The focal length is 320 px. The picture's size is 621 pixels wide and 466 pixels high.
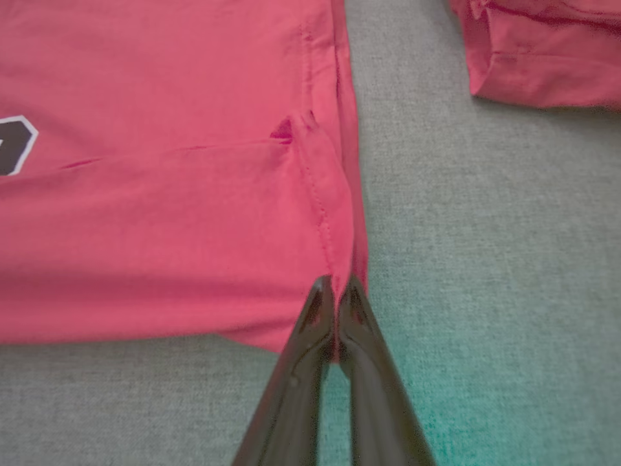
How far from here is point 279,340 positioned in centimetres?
10.6

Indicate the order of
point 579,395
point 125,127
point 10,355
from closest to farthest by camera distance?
point 579,395
point 10,355
point 125,127

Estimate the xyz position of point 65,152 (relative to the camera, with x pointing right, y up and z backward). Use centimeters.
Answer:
(-10.6, 3.5, -14.6)

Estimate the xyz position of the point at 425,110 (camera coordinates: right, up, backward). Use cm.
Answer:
(5.3, 5.6, -14.8)

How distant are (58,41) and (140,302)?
0.536 ft

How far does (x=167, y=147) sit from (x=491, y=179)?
0.14m

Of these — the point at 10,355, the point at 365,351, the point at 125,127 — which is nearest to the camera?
the point at 365,351

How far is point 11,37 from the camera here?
186mm

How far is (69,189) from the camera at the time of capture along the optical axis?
132 mm

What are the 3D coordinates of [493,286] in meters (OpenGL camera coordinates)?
(0.066, -0.019, -0.110)

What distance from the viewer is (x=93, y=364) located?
11.0cm

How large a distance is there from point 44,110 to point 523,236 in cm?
22.0

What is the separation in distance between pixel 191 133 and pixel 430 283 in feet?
0.39

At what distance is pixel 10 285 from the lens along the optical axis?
0.12 metres

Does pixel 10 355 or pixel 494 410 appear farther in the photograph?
pixel 10 355

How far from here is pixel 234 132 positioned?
0.14 m

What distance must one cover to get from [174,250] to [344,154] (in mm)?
76

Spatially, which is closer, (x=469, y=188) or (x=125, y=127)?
(x=469, y=188)

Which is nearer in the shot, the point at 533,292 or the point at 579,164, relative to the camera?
the point at 533,292

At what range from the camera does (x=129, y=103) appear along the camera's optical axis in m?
0.16

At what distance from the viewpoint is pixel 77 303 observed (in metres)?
0.12

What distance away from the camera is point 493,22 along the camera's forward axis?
0.14 meters

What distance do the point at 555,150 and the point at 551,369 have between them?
0.09 m
